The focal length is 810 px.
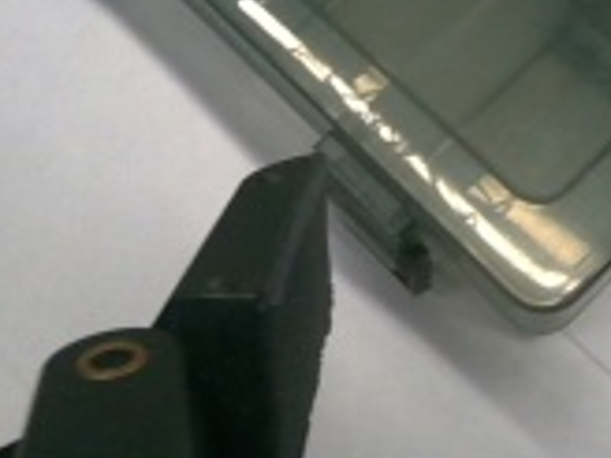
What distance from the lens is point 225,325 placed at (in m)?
0.07

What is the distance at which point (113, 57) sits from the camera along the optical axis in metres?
0.21

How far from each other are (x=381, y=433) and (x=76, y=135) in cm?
10.5

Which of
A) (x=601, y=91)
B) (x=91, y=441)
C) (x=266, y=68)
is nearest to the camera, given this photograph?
(x=91, y=441)

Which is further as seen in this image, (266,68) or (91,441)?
(266,68)

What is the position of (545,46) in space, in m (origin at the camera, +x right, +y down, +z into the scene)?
(0.056, -0.043, 0.182)

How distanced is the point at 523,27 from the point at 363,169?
0.05 metres

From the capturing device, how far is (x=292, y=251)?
0.272 ft

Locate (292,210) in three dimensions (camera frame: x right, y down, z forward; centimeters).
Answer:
(-0.1, -0.2, 8.9)

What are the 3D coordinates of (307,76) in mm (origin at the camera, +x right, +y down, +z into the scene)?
(1, -28, 146)

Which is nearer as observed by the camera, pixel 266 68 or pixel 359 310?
pixel 266 68

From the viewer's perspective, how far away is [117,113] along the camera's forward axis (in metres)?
0.21

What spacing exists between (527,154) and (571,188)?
2.10 inches

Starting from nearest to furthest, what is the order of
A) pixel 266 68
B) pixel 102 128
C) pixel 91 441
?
pixel 91 441 < pixel 266 68 < pixel 102 128

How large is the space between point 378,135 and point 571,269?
0.132ft

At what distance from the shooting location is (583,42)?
7.14 inches

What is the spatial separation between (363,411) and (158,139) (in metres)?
0.08

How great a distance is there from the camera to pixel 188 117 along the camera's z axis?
20.4cm

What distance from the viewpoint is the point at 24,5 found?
22.5cm

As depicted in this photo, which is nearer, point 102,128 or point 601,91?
point 601,91

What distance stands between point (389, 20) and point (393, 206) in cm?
7.1

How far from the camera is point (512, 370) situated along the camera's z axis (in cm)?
16.8

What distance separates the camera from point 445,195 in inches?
5.22
